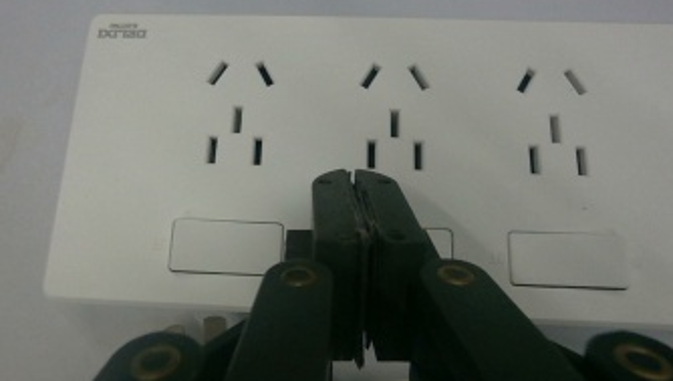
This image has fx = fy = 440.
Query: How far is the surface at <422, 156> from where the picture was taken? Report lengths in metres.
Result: 0.122 m.
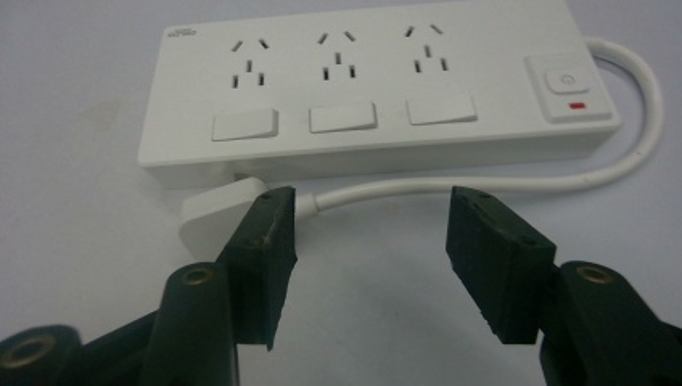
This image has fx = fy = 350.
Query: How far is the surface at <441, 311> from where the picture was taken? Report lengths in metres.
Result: 0.144 m.
